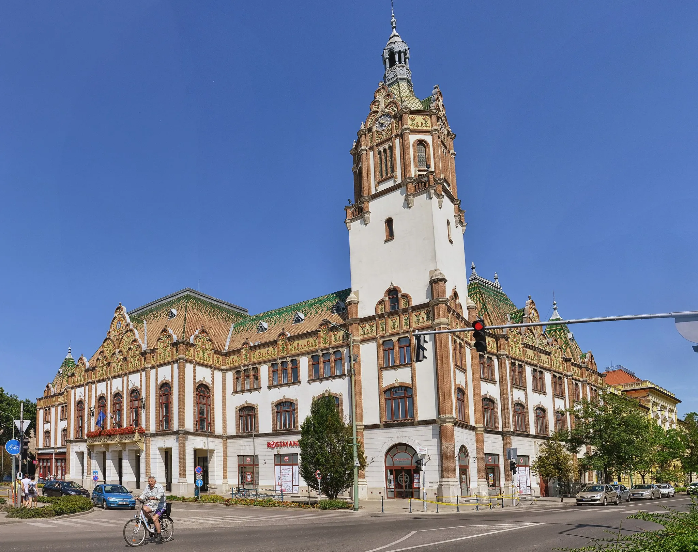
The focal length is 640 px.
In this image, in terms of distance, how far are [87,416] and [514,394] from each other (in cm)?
4478

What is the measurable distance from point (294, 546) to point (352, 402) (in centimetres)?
2744

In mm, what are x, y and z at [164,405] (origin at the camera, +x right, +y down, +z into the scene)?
(-17040, 11989, 59156)

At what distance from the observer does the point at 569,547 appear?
17547 millimetres

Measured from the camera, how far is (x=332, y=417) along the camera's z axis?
1608 inches

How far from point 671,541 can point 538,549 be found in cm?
733

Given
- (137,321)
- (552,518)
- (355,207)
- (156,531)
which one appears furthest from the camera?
(137,321)

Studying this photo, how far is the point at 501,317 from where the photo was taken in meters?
61.7

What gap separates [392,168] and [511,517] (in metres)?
31.0

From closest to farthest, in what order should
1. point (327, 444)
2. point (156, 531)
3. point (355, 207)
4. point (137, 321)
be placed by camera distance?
point (156, 531), point (327, 444), point (355, 207), point (137, 321)

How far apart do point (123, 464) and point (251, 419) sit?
14.5 m

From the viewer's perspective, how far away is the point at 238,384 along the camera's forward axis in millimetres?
60906

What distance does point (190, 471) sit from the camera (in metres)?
55.7

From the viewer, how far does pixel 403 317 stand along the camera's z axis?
48281 mm

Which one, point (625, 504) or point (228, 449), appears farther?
point (228, 449)

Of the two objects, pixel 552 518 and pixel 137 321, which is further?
pixel 137 321

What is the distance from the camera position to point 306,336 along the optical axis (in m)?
55.4

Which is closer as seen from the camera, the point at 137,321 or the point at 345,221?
the point at 345,221

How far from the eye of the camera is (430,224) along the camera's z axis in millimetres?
49219

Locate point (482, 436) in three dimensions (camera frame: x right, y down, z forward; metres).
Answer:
(10.10, 12.18, 48.50)

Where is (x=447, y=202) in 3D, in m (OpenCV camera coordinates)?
(8.22, -6.15, 53.53)

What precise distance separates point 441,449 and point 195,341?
88.0ft

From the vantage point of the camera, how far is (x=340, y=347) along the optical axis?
52.5m
